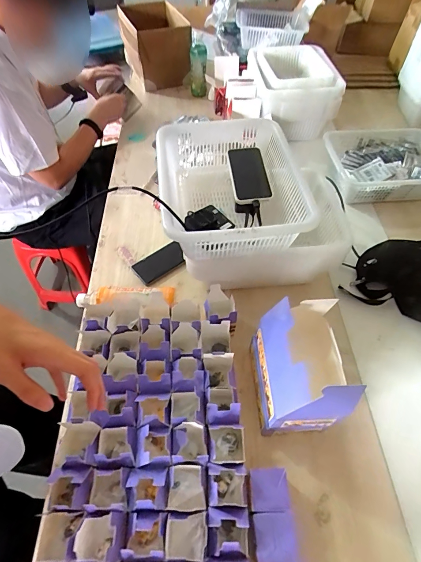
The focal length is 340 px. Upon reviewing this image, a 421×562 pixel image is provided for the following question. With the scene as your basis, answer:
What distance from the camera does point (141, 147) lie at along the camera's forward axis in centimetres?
120.7

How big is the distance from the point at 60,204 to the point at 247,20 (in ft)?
3.32

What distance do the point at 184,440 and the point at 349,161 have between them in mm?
926

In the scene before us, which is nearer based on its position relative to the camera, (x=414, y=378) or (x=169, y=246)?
(x=414, y=378)

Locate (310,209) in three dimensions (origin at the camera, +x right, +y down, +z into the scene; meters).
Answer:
(0.181, -0.130, 0.608)

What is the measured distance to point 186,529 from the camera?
20.38 inches

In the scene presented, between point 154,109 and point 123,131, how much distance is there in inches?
11.81

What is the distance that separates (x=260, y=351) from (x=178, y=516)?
289 mm

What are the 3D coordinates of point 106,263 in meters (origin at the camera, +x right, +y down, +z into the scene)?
(-0.270, -0.046, 0.871)

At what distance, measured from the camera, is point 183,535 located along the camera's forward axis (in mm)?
513

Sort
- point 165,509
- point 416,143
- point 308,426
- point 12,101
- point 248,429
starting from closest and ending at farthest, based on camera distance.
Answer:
point 165,509, point 308,426, point 248,429, point 12,101, point 416,143

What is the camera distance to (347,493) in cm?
57.1

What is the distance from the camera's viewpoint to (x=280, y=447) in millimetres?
616

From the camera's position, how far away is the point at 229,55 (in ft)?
4.18

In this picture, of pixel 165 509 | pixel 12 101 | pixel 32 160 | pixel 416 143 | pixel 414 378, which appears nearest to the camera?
pixel 165 509

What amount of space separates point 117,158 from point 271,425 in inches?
37.21

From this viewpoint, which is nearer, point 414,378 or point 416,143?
point 414,378

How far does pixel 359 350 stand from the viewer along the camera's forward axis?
0.76 meters

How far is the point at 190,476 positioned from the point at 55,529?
21.9 centimetres

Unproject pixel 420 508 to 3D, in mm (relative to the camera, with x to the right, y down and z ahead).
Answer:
(375, 406, 601)

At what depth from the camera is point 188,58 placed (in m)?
1.32

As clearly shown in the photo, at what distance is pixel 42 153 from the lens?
96.2cm
